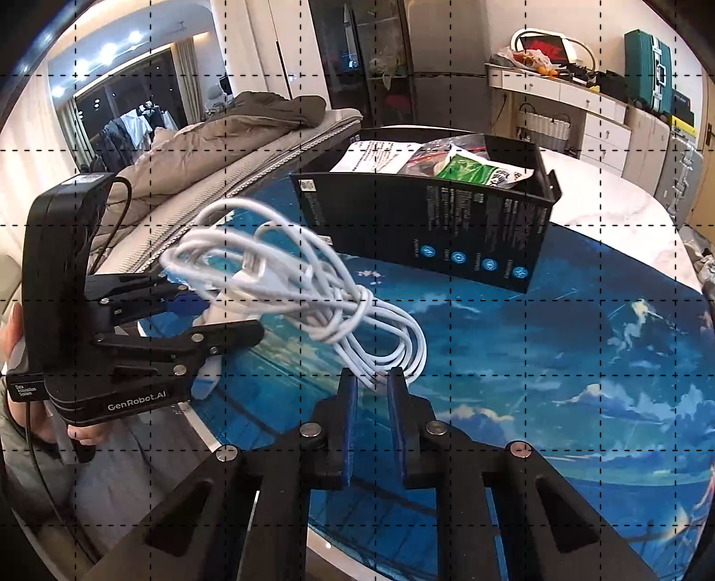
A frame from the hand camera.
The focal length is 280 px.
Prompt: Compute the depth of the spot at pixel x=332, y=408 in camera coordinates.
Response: 9 centimeters

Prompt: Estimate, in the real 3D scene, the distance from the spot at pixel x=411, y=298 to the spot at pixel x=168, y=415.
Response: 19 centimeters

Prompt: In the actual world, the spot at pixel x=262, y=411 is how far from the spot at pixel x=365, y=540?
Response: 9 centimeters

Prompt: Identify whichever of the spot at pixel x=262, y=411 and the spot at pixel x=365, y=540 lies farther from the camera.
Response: the spot at pixel x=262, y=411

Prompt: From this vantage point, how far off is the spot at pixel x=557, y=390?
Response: 12 centimeters

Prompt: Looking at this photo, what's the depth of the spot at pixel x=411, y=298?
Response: 17 centimeters

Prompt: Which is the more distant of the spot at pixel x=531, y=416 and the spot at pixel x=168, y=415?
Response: the spot at pixel x=168, y=415

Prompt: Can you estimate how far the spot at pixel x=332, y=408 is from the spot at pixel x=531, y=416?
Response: 10 centimeters

